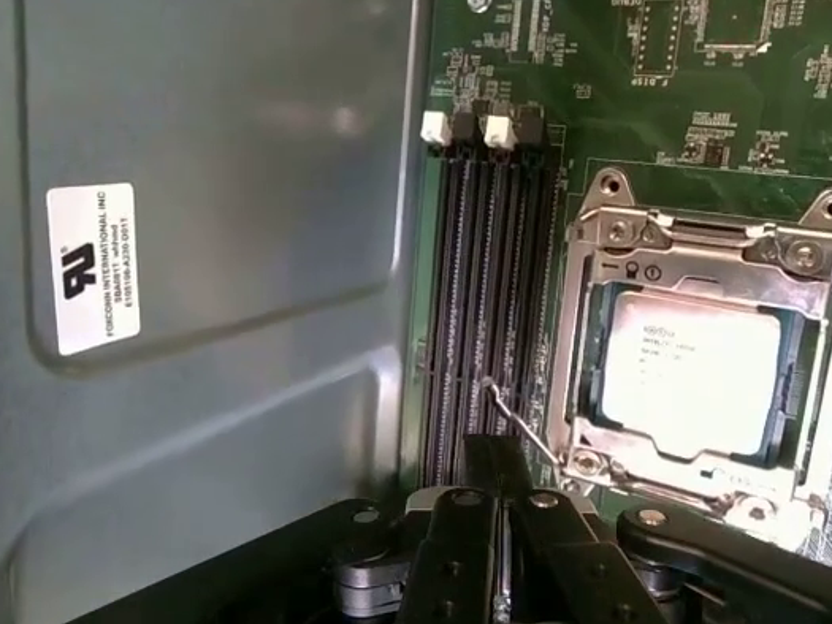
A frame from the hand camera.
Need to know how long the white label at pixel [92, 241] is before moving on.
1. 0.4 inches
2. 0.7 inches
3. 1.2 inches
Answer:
3. 1.2 inches
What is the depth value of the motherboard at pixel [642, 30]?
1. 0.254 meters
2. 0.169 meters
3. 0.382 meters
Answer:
2. 0.169 meters
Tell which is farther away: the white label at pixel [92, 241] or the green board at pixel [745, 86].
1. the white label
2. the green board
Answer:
2. the green board
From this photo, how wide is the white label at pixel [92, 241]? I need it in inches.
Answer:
0.6 inches.
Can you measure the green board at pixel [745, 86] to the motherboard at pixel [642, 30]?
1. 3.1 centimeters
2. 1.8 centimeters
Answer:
1. 3.1 centimeters
